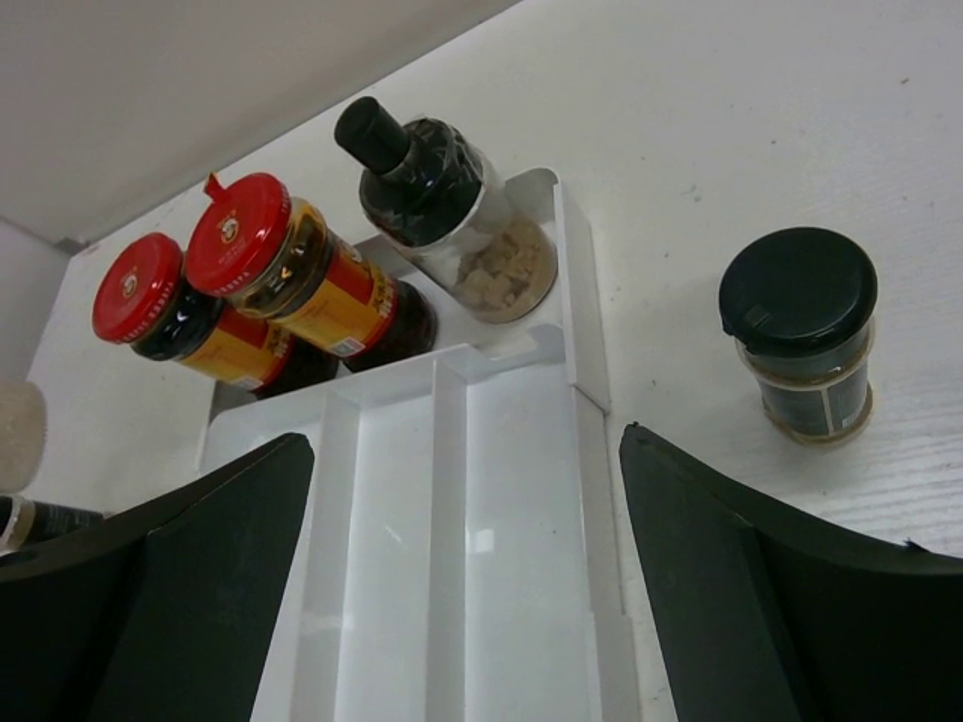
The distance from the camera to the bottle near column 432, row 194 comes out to 26.0 centimeters.
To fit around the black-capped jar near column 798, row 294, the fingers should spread 3.9 centimeters.
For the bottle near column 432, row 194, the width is 5.9 centimeters.
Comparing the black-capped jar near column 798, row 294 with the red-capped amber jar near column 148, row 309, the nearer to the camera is the black-capped jar.
